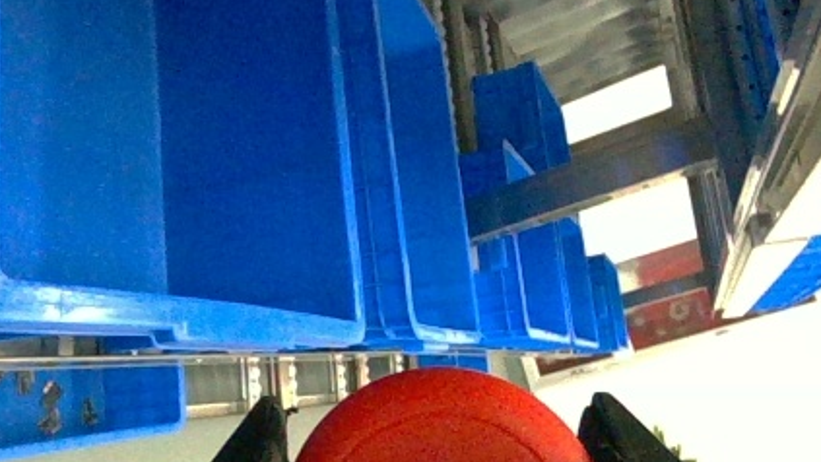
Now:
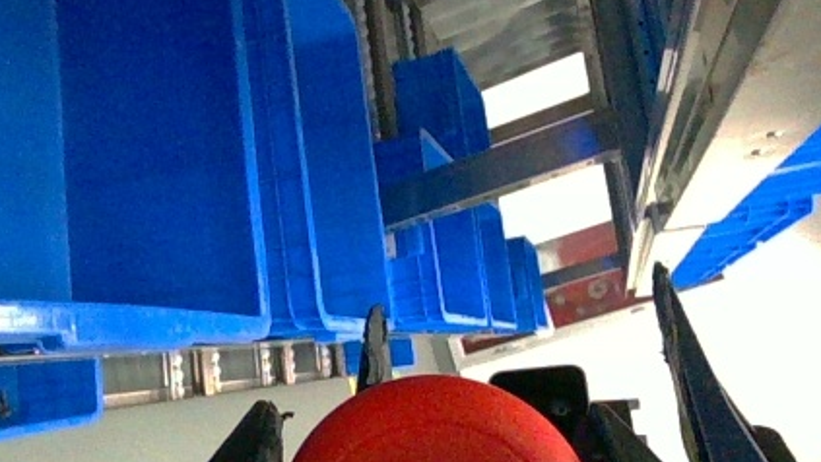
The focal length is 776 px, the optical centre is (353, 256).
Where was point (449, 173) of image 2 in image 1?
[532, 185]
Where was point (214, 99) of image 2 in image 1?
[310, 105]
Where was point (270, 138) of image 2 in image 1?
[361, 146]
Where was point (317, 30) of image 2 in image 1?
[406, 40]
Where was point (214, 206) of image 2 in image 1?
[309, 211]
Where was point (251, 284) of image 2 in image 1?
[347, 288]
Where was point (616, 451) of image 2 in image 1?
on the gripper
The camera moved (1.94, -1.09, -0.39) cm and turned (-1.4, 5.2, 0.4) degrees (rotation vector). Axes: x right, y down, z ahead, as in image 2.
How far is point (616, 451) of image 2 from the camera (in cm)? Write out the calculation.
In image 1: it moves with the camera, so can't triangulate
Estimated depth ≈ 9.0 cm
